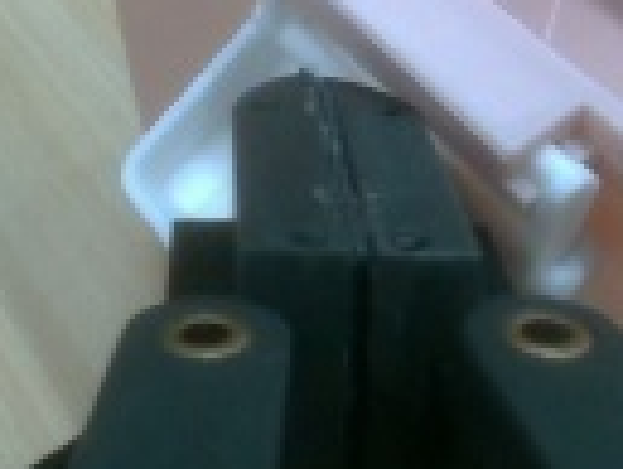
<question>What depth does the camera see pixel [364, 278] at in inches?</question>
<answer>2.9 inches</answer>
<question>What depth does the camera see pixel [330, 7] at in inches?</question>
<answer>3.4 inches</answer>
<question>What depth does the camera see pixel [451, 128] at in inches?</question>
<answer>3.3 inches</answer>
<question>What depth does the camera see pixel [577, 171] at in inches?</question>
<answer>3.5 inches</answer>
